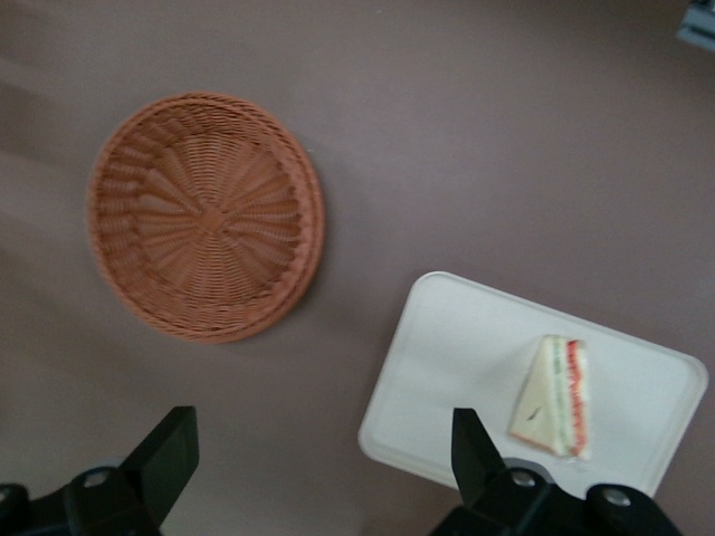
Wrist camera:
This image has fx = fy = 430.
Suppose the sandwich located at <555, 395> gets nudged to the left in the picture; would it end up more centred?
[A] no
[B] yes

[B] yes

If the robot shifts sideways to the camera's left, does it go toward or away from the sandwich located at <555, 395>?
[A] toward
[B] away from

[B] away from

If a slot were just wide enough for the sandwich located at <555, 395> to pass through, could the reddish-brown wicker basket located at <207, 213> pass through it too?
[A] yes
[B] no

[B] no

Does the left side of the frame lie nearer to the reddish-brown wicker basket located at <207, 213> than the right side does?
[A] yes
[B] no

[A] yes

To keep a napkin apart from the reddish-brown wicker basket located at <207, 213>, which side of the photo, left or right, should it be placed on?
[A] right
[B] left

[A] right

